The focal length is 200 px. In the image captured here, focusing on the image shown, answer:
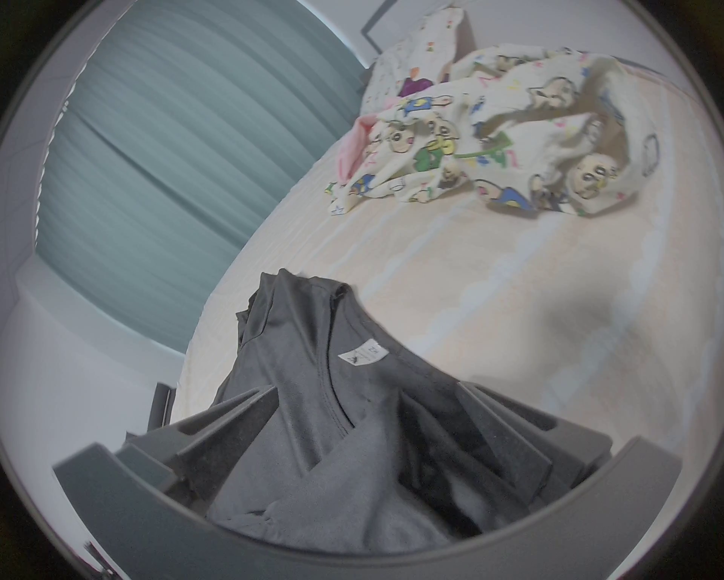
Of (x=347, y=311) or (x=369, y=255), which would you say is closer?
(x=347, y=311)

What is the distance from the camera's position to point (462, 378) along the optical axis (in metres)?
0.102

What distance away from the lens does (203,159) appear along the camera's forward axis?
3.103 feet

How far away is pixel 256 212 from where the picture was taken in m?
1.310

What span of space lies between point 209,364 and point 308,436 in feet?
1.665

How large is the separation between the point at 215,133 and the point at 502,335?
168.6 centimetres

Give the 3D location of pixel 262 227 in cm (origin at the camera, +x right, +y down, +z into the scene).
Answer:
(-54.1, -33.7, 96.7)

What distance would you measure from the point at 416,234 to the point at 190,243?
1800 mm

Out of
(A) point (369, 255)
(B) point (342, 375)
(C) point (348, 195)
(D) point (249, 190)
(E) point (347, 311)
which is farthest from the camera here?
(D) point (249, 190)

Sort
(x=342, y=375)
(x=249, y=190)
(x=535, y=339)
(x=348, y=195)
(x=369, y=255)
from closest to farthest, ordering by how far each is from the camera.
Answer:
1. (x=535, y=339)
2. (x=342, y=375)
3. (x=369, y=255)
4. (x=348, y=195)
5. (x=249, y=190)

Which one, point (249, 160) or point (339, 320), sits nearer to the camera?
point (339, 320)

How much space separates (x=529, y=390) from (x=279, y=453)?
215 mm

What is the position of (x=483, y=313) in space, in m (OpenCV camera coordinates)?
(0.078, 0.015, 0.112)

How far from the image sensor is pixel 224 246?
4.446 ft

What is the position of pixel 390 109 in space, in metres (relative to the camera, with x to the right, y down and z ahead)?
(0.033, -0.209, 0.176)

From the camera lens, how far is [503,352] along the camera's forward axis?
94 millimetres

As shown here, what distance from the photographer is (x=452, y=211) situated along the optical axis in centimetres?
16.8

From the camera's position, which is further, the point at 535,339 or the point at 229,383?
the point at 229,383

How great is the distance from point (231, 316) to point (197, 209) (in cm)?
124.7

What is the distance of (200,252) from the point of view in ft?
4.285

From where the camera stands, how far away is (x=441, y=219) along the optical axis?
172 millimetres

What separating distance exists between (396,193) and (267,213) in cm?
142.5

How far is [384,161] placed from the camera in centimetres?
22.1
